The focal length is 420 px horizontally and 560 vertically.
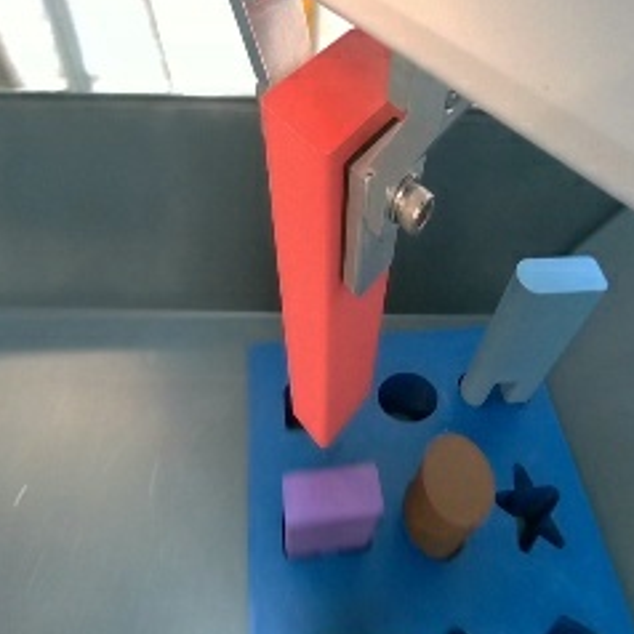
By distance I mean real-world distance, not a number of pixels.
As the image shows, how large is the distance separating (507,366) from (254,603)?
196 mm

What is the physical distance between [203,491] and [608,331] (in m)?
0.336

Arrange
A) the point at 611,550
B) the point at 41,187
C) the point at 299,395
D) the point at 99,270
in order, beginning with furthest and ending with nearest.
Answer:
the point at 99,270, the point at 41,187, the point at 611,550, the point at 299,395

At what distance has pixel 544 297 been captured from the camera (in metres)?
0.234

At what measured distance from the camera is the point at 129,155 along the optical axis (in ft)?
1.034

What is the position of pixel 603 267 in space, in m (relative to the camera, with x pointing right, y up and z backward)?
(0.242, 0.031, -0.351)

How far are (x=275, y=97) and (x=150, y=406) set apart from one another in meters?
0.281

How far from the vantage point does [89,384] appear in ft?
1.162

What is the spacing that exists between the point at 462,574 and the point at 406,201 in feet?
0.694

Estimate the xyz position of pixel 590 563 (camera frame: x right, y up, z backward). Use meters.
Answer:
(0.173, -0.117, -0.263)

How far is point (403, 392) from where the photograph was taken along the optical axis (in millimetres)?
337

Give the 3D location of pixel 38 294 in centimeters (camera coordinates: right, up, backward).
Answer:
(-25.7, 1.6, -37.7)

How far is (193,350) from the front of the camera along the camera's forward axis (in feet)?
1.233

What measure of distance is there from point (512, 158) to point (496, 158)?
0.013 meters

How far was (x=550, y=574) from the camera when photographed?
259mm

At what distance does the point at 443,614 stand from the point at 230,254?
0.260 m

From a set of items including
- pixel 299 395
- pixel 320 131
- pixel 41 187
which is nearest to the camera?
pixel 320 131

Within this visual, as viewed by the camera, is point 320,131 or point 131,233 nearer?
point 320,131

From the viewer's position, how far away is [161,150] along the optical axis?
315 mm

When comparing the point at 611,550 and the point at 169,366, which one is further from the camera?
the point at 169,366

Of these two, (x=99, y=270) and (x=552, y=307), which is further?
(x=99, y=270)

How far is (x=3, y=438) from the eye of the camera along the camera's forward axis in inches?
12.94

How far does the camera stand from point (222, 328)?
1.274 ft
